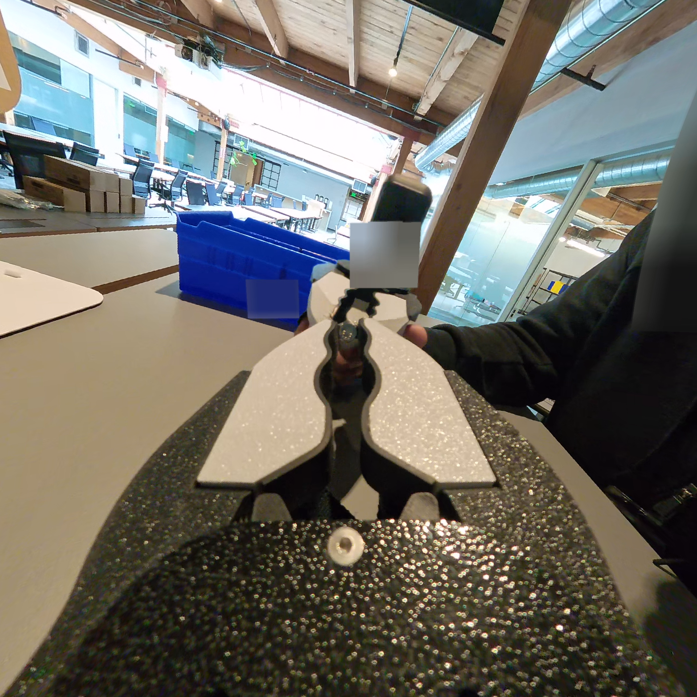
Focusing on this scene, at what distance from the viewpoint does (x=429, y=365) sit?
0.10 meters

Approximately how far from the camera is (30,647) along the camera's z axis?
0.10 metres

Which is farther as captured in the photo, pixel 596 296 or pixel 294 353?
pixel 596 296

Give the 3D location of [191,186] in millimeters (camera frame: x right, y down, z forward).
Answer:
(-2250, -2312, 4181)

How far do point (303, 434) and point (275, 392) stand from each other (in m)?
0.02

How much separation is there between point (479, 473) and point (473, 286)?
433.0 cm

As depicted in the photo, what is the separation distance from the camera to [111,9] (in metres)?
4.23

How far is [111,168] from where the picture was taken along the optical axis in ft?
15.47

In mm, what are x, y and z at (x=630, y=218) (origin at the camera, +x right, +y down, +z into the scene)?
(3749, -1731, 3889)

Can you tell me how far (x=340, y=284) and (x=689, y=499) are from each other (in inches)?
13.21

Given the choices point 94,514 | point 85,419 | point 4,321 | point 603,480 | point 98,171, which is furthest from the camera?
point 98,171

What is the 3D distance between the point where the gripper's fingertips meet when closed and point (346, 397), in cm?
17.5

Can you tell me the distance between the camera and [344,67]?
484.6cm

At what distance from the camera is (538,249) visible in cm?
288.0

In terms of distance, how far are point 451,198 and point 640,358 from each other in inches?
64.79

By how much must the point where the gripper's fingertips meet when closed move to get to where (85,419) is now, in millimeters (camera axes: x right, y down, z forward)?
(-169, 55, 45)

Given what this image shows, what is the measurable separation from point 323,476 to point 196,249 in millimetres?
388

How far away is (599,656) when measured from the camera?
0.130 feet

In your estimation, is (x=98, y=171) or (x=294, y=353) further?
(x=98, y=171)

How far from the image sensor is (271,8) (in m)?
3.95

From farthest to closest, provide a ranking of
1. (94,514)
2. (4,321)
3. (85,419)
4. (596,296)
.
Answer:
(596,296), (4,321), (85,419), (94,514)

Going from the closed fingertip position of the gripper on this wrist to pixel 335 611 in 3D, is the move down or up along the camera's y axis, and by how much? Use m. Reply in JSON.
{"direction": "down", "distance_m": 0.048}

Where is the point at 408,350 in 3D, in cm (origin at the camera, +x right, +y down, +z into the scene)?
(2.2, 0.1, 10.8)

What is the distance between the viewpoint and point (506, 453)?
0.07m

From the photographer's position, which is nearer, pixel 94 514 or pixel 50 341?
pixel 94 514

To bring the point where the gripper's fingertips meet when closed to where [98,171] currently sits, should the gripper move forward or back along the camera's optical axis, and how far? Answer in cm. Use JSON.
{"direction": "forward", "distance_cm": 189.6}
